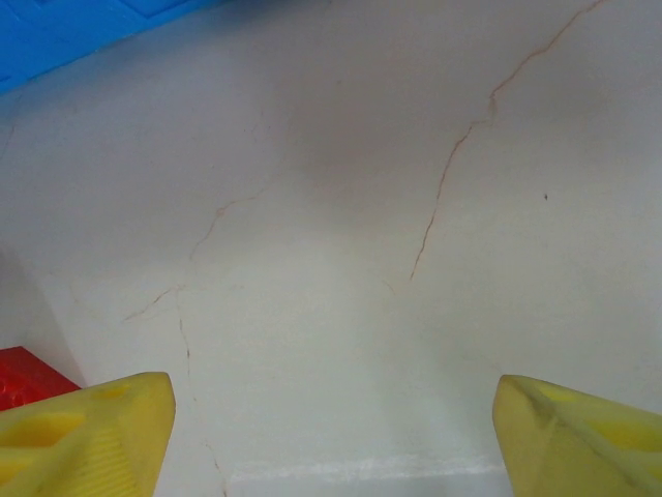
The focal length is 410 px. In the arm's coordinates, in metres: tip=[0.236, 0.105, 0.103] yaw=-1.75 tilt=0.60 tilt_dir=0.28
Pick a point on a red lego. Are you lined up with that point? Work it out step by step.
Red lego: pixel (28, 380)
Going straight down, the gripper lands at: (392, 336)
Error right in the image ≈ -0.196 m
Error up in the image ≈ -0.031 m
Image right, in the arm's axes = (cos(yaw), sin(yaw)) = (cos(-1.75), sin(-1.75)) = (-0.178, -0.984)
Image up, in the arm's axes = (-sin(yaw), cos(yaw)) = (0.984, -0.178)
Move = error right × image right + error up × image up = -0.196 × (-0.178, -0.984) + (-0.031) × (0.984, -0.178) = (0.004, 0.198) m
New position = tip + move = (0.236, 0.105) + (0.004, 0.198) = (0.240, 0.303) m
Distance to move = √(0.004² + 0.198²) = 0.198 m
Lined up (within 0.02 m)? 0.198 ≥ 0.02, so no
